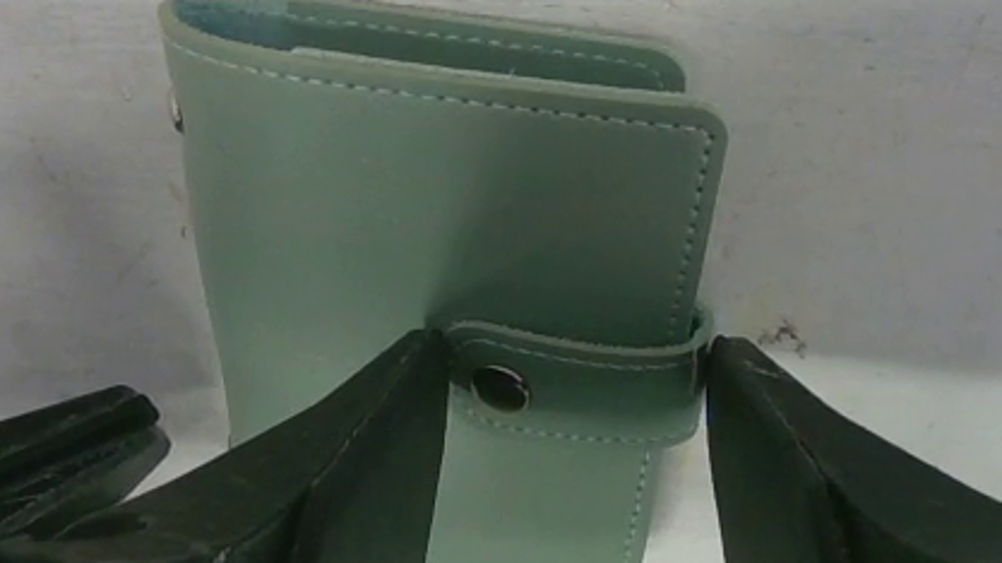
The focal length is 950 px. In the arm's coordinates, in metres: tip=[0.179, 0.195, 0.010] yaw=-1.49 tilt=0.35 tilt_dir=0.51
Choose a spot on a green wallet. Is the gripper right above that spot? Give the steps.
Green wallet: at (493, 184)
Going straight down, the gripper lands at: (574, 349)
Offset right in the image ≈ -0.009 m
Offset up in the image ≈ 0.032 m
Image right, in the arm's axes = (cos(yaw), sin(yaw)) = (cos(-1.49), sin(-1.49)) = (0.081, -0.997)
Image up, in the arm's axes = (-sin(yaw), cos(yaw)) = (0.997, 0.081)
Move = offset right × image right + offset up × image up = -0.009 × (0.081, -0.997) + 0.032 × (0.997, 0.081) = (0.031, 0.012) m
Target = tip + move = (0.179, 0.195) + (0.031, 0.012) = (0.210, 0.207) m
Distance to move = √(0.031² + 0.012²) = 0.033 m
Lined up (within 0.02 m)? 0.033 ≥ 0.02, so no
